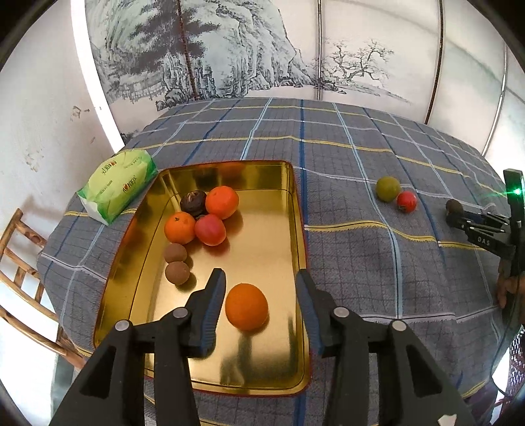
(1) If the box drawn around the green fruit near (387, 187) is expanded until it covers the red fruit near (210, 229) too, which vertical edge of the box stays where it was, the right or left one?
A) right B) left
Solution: A)
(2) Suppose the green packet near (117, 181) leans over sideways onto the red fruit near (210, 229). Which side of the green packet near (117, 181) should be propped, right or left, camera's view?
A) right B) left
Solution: A)
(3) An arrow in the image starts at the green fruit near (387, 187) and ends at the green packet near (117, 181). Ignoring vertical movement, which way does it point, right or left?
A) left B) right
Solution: A)
